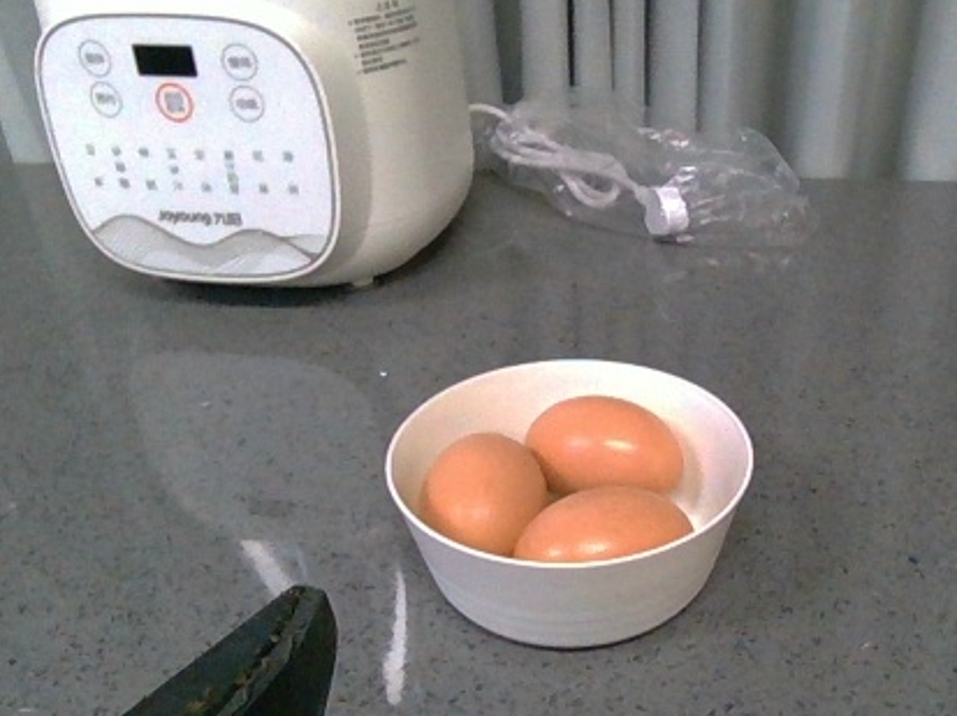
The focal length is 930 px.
Input: How far forward along the approach axis does the egg at pixel (483, 492) sit relative to the gripper's fingertips?
(A) 16 centimeters (B) 24 centimeters (C) 11 centimeters
Output: (A)
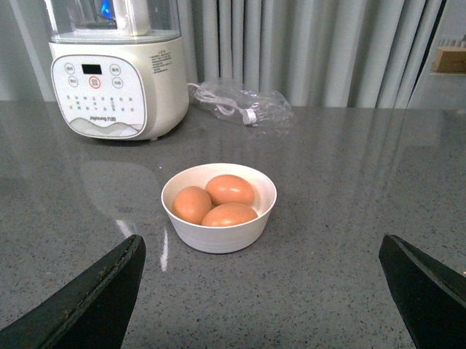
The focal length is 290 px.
Input: How far forward along the approach axis does the egg at pixel (234, 214) sit relative to the gripper's fingertips?
(A) 15 centimeters (B) 31 centimeters
Output: (A)
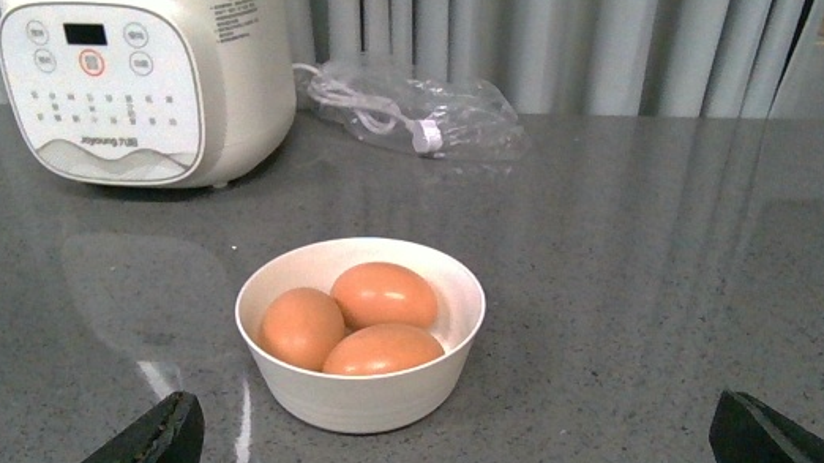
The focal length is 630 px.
Input: How far forward along the approach axis does the egg at pixel (381, 348) sit relative to the gripper's fingertips?
(A) 36 centimeters (B) 15 centimeters (C) 23 centimeters
Output: (B)
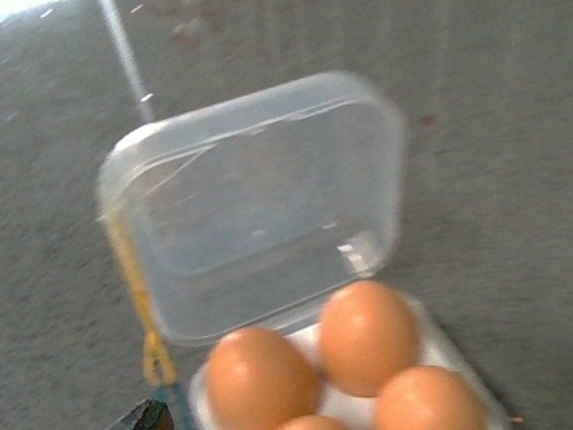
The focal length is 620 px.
Input: How far forward along the approach axis does the egg at pixel (261, 384) sit relative to the gripper's fingertips?
(A) 9 centimeters (B) 18 centimeters (C) 3 centimeters (D) 5 centimeters
Output: (A)
